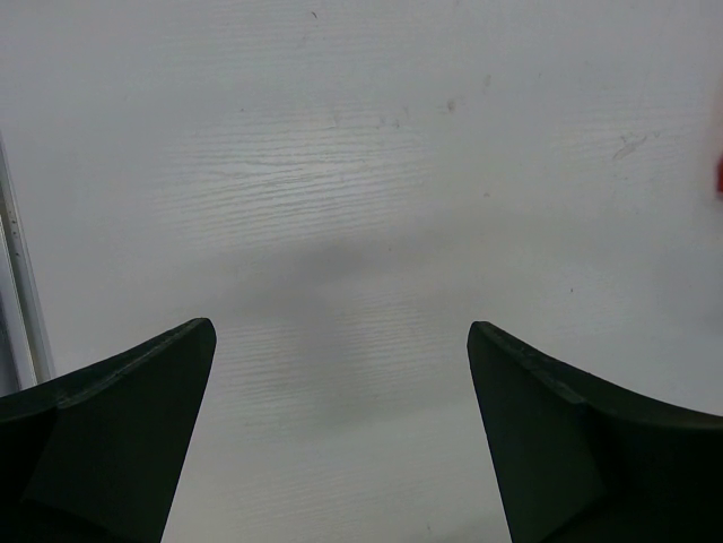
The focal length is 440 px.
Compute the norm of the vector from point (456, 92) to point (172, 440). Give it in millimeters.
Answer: Roughly 261 mm.
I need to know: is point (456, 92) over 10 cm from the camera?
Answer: Yep
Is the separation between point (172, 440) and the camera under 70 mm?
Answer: Nope
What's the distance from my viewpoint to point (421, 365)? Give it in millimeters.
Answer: It's 305 mm away.
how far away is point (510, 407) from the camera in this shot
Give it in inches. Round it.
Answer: The camera is 4 in from point (510, 407).
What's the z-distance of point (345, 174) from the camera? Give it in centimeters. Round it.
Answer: I'd estimate 28 cm.
